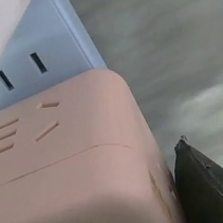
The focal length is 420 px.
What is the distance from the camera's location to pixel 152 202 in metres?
0.09

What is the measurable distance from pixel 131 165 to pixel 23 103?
5.5 centimetres

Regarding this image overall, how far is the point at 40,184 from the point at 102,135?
19 millimetres

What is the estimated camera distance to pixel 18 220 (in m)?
0.09

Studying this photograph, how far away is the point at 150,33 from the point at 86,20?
2.6 cm

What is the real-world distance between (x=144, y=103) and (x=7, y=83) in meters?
0.06

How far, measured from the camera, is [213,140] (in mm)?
190

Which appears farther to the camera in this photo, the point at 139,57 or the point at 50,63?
the point at 139,57

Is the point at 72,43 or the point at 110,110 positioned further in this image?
the point at 72,43

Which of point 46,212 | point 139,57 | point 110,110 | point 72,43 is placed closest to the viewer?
point 46,212

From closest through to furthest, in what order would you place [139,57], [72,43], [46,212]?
1. [46,212]
2. [72,43]
3. [139,57]

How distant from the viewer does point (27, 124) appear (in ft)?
0.40

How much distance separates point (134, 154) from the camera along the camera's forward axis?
9.9 cm

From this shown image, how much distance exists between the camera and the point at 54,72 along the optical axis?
0.473 feet

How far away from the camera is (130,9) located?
0.512ft

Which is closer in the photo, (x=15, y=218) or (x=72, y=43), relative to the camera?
(x=15, y=218)

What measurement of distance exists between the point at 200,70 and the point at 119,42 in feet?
0.12

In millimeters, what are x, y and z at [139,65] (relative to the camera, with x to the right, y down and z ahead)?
(11, -18, 167)

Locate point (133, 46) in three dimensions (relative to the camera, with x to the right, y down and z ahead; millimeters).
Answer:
(9, -26, 163)

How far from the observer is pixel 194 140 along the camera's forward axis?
18.8cm

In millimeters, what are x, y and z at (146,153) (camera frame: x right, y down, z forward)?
(9, 11, 108)

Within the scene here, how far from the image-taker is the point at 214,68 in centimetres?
17.3

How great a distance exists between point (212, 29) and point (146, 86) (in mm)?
34
